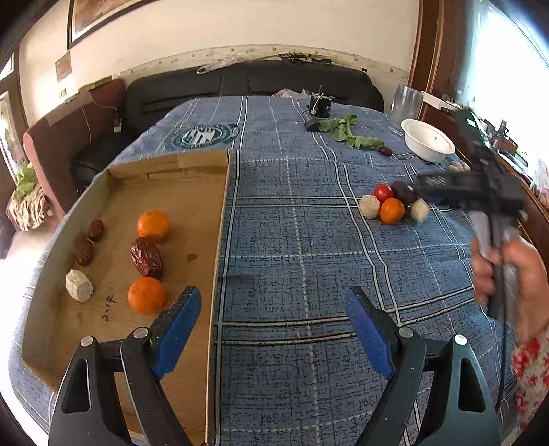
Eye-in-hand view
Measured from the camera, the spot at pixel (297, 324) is 15.5cm away.
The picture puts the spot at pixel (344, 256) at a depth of 20.2cm.
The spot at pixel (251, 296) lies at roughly 17.1cm from the camera.
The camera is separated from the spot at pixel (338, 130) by 40.3cm.
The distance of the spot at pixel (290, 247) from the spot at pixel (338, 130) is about 32.8cm.
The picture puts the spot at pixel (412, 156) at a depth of 35.9cm.
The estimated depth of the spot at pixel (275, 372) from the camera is 12.9cm.
